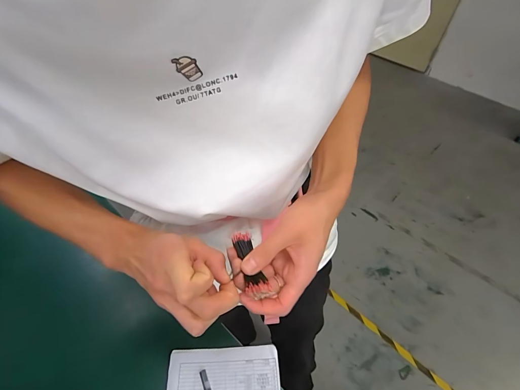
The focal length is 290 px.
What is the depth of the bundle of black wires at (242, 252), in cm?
29.5
